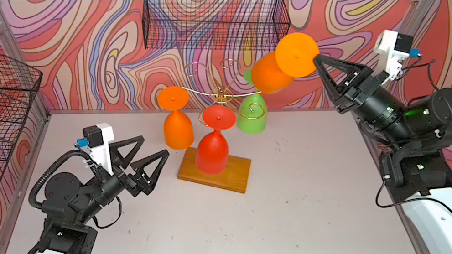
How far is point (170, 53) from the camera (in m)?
1.112
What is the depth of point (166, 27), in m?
1.045
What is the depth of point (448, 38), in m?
0.871
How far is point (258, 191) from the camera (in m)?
1.019
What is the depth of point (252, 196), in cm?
101.7
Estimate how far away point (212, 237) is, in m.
0.923
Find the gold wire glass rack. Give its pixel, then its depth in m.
(230, 69), 1.160 m
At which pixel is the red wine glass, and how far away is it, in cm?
(212, 147), 79.9 cm
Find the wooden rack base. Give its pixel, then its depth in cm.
(236, 176), 104.3 cm
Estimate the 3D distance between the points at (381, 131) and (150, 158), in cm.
39.1
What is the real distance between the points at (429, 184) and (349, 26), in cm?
71.9
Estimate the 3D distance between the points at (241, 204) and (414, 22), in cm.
74.5
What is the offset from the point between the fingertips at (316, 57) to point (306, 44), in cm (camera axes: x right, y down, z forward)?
-1.7, -2.0, -0.2
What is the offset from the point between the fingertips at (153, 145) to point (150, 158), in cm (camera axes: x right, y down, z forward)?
0.2, 2.5, -6.2
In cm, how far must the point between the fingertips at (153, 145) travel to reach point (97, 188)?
13.9
